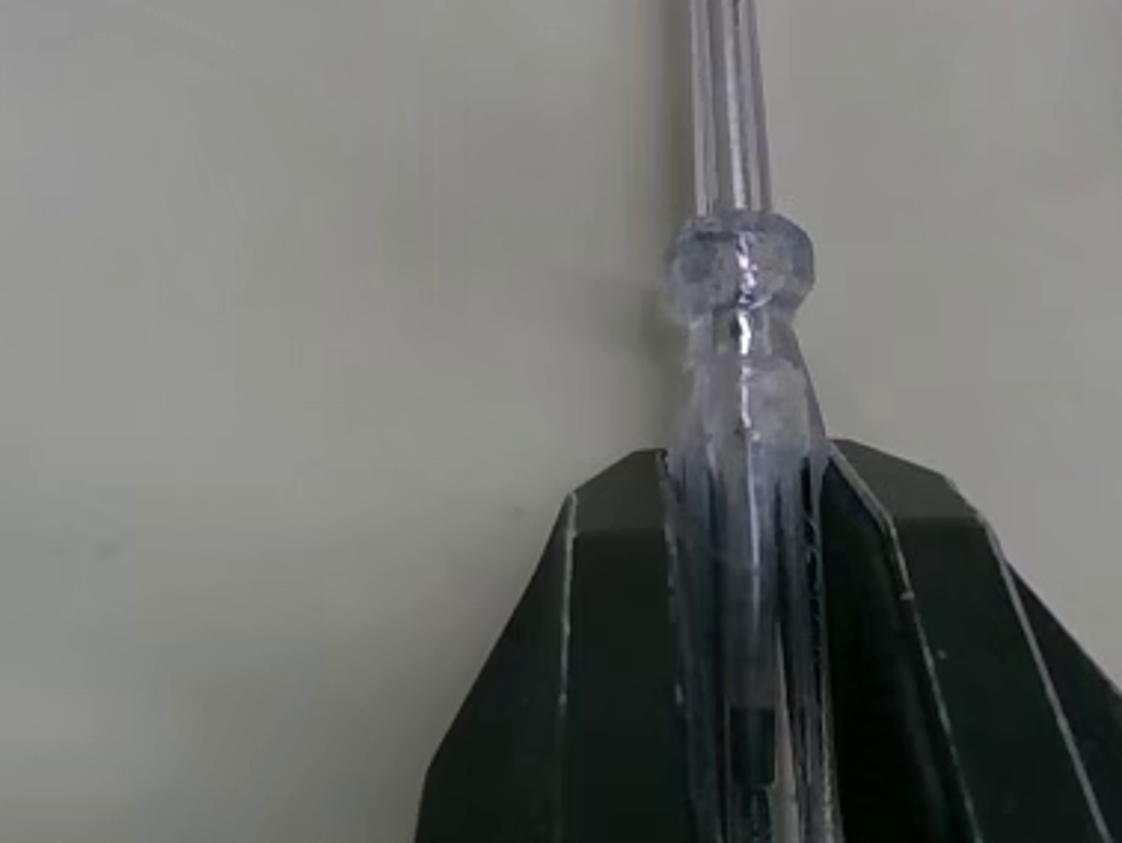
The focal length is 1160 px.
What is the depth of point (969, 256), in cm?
11.2
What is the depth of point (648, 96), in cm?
11.6
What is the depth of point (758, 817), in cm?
8.3
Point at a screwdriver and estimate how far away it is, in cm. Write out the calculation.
Location: (752, 446)
Endpoints: (676, 434), (821, 423)
Size in pixels = √((821 − 676)² + (434 − 423)²) = 145 px
Actual size ≈ 1.2 cm
Distance from the camera = focal length × actual size ÷ size in pixels = 1160 × 1.2 ÷ 145 = 9.6 cm
